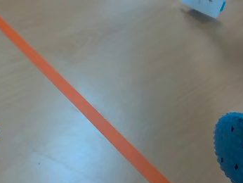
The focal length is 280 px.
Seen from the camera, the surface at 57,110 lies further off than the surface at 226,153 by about 11 inches.
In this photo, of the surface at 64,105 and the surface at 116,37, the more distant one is the surface at 116,37.
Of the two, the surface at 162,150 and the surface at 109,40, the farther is the surface at 109,40.
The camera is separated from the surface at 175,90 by 17 inches.
